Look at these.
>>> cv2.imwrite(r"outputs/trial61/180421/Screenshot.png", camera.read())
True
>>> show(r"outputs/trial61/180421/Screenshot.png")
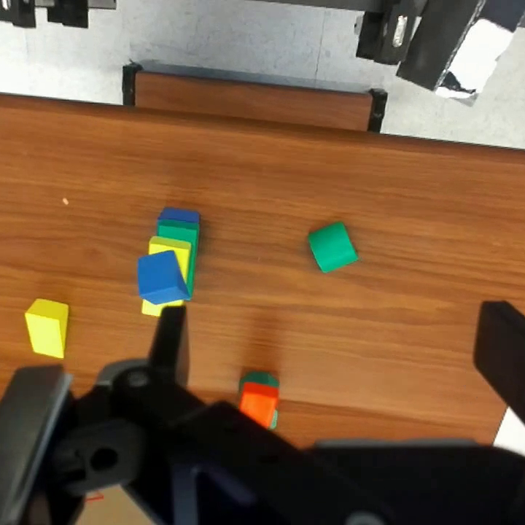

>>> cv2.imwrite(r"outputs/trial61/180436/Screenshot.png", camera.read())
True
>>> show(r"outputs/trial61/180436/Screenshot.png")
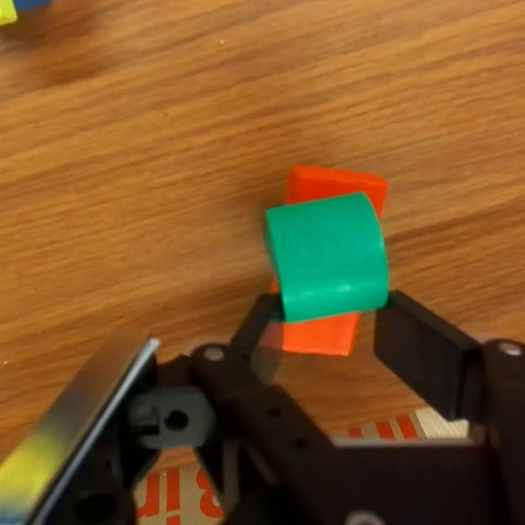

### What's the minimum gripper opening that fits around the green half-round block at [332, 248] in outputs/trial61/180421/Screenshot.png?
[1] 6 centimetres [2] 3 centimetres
2

